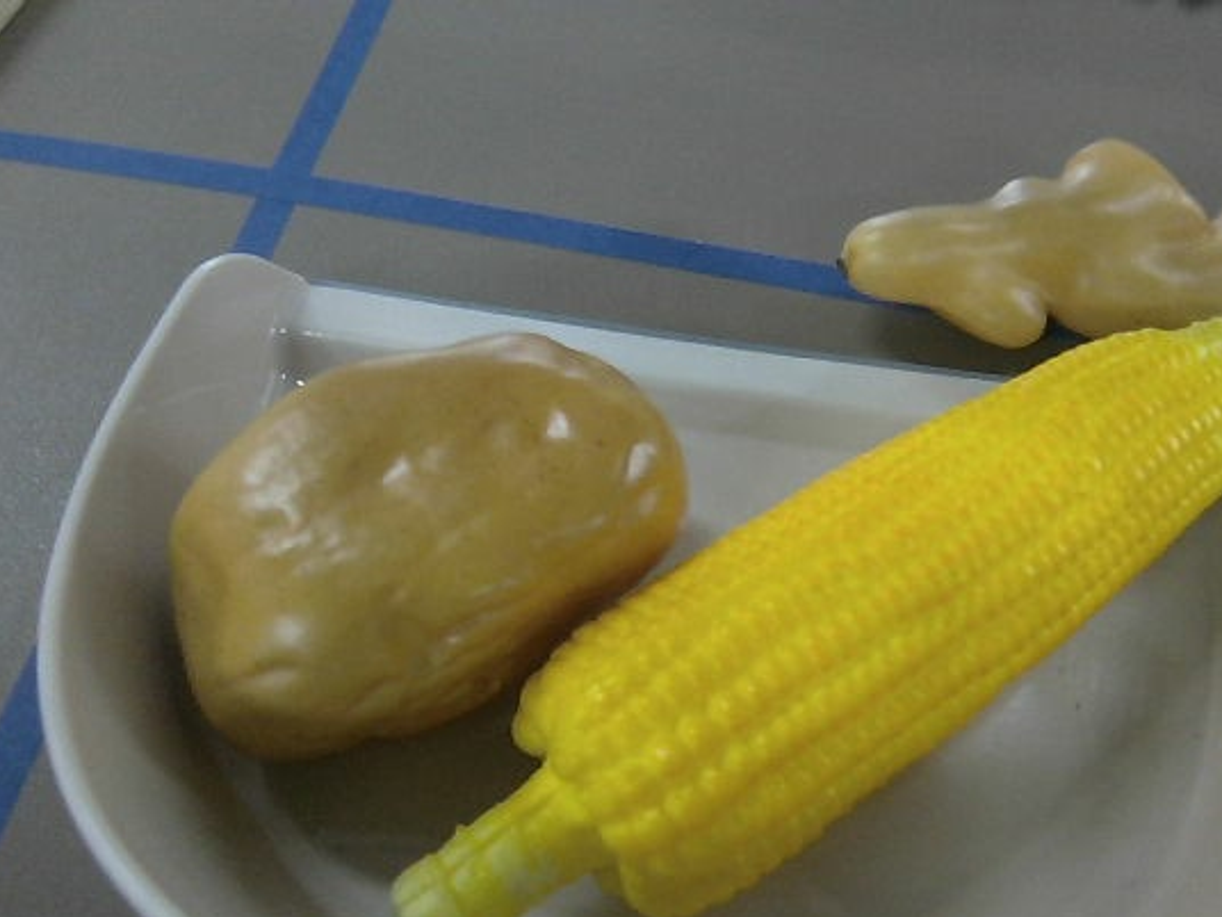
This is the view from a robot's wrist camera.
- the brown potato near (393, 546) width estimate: 0.062 meters
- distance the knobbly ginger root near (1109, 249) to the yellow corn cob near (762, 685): 0.155 meters
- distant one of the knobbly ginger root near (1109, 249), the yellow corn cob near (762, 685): the knobbly ginger root
